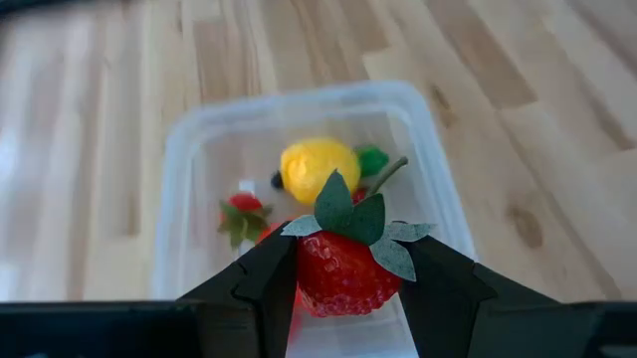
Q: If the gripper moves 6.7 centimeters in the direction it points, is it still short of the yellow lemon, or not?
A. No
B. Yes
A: B
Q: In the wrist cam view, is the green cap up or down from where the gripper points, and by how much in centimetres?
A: up: 1.4 centimeters
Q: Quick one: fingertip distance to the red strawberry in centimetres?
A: 2.2 centimeters
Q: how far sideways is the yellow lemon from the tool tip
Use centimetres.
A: left: 1.1 centimeters
